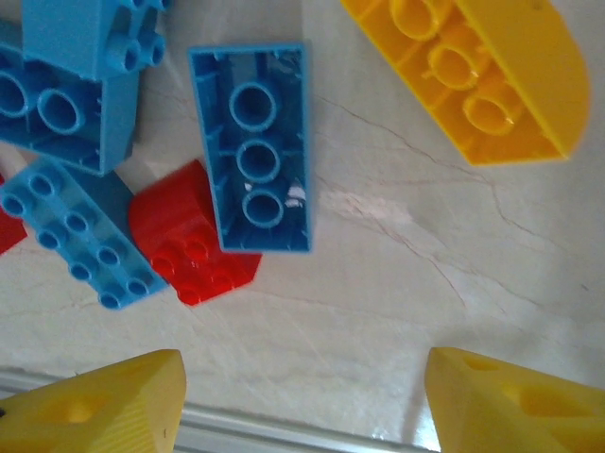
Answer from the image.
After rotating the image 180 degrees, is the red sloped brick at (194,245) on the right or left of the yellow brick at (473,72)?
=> right
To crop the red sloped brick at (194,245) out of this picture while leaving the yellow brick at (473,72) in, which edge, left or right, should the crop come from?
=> left
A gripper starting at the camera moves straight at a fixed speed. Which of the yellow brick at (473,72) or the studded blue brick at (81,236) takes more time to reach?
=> the studded blue brick
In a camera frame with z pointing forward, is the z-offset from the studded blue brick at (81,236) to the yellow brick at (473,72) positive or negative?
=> negative
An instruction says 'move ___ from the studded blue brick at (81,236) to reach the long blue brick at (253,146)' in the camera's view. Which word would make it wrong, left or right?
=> left
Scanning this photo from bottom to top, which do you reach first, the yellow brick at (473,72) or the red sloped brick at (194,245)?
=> the red sloped brick
